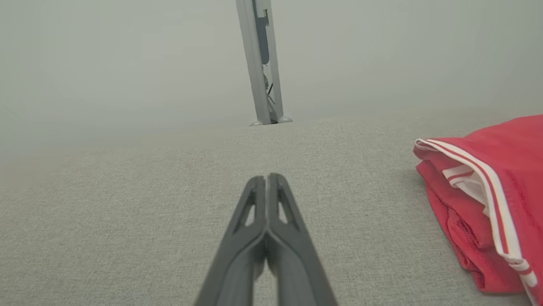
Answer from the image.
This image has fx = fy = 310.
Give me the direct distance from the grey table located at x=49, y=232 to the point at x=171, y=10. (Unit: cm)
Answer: 51.8 cm
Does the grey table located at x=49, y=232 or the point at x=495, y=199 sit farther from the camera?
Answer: the grey table located at x=49, y=232
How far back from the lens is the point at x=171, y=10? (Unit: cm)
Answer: 66.7 cm
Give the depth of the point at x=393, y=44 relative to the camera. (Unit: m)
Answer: 0.703 m
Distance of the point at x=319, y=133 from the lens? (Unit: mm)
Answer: 464 mm
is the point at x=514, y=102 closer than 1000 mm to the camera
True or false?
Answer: true
